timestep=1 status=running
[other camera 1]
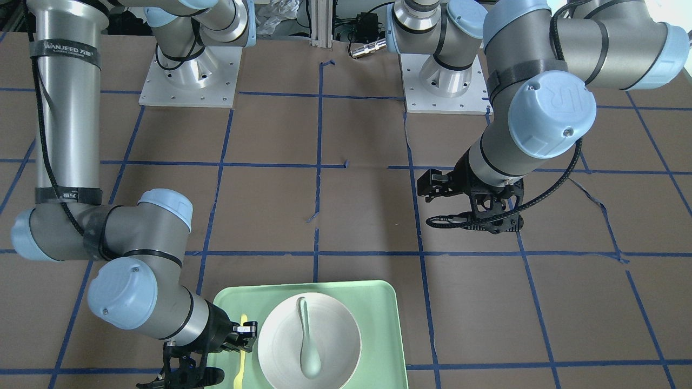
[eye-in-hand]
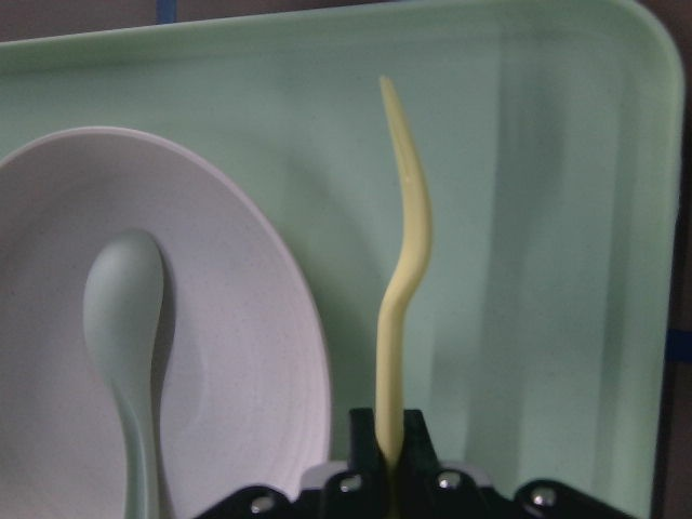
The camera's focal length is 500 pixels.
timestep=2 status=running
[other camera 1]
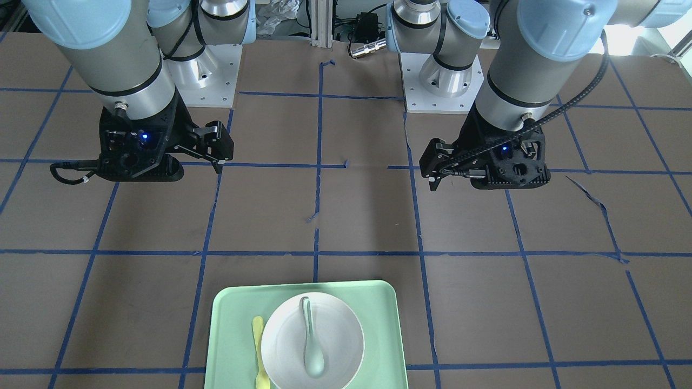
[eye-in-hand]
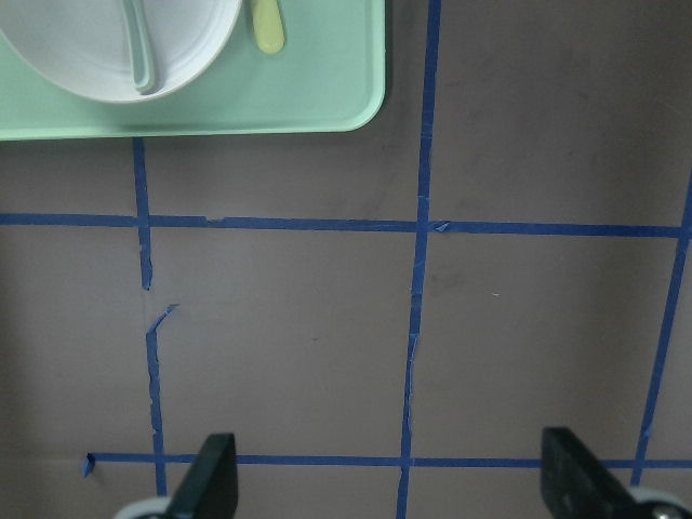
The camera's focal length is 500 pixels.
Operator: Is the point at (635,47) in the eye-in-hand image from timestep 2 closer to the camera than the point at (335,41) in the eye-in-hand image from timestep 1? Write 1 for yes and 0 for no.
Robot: 0
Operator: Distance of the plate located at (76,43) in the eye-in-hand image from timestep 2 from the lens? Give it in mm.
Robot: 395mm.
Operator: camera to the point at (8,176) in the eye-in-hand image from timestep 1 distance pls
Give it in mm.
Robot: 206mm.
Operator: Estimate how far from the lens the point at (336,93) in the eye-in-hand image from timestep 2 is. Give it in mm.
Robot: 408mm.
